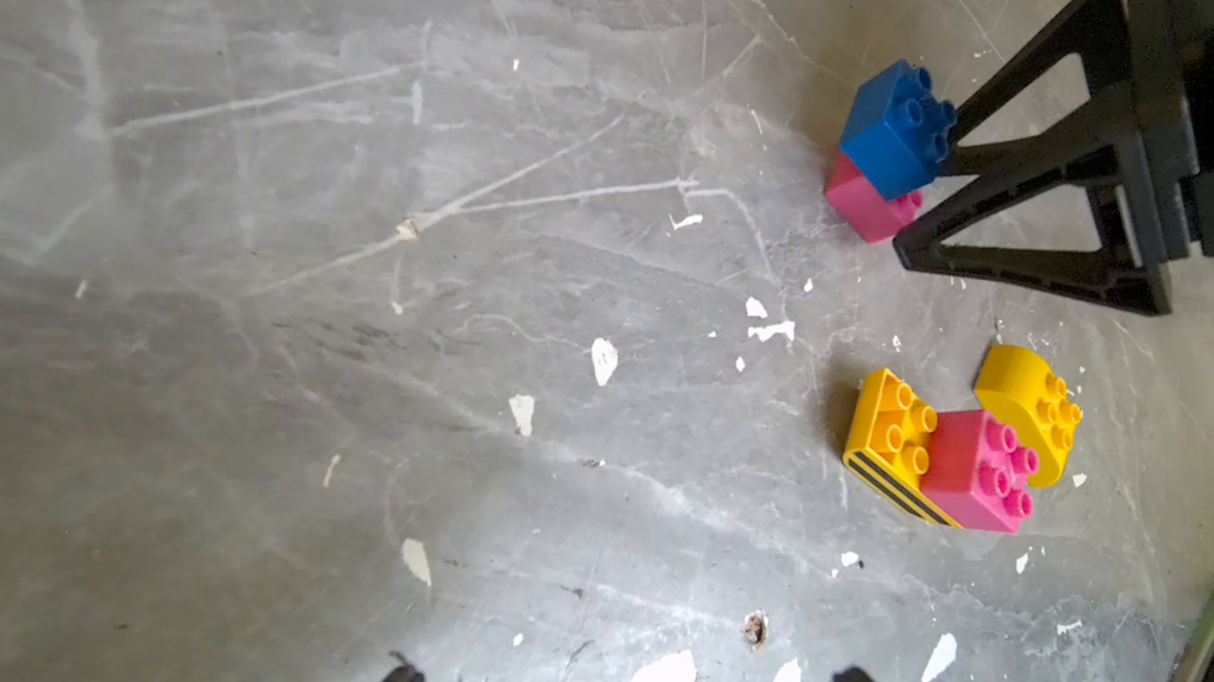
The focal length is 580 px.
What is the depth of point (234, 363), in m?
0.12
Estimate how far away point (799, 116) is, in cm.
23.2
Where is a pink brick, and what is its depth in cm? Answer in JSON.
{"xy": [866, 207], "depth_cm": 23.2}
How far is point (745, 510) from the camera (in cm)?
19.2
